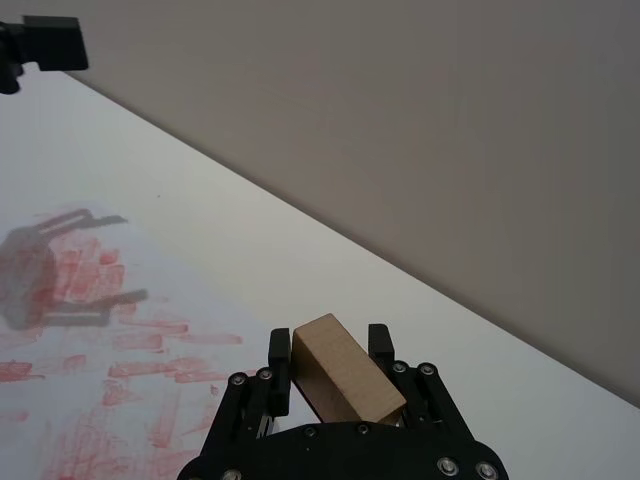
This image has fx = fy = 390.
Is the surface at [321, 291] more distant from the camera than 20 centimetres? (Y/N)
Y.
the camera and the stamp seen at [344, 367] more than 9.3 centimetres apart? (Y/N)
Y.
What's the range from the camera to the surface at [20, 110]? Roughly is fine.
40 centimetres.
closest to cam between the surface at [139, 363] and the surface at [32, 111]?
The surface at [139, 363].
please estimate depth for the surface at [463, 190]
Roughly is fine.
33 centimetres.
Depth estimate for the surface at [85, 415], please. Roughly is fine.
22 centimetres.
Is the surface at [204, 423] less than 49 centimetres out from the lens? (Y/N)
Y.
